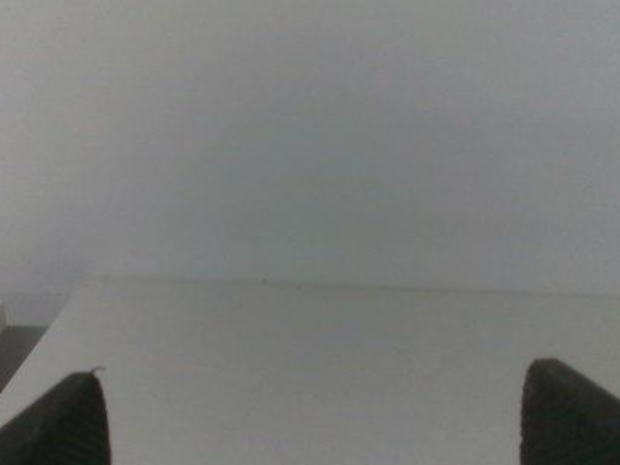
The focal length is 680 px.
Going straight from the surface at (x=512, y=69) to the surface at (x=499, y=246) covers 16.3 cm.
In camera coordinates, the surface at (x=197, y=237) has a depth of 64.3 cm.
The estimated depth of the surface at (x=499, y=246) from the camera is 64.3 cm.
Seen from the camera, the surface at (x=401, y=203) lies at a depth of 62.7 cm.
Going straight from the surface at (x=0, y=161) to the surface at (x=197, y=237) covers 19.0 cm.
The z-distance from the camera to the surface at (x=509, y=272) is 65.3 cm.
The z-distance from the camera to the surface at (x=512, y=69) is 58.1 cm.
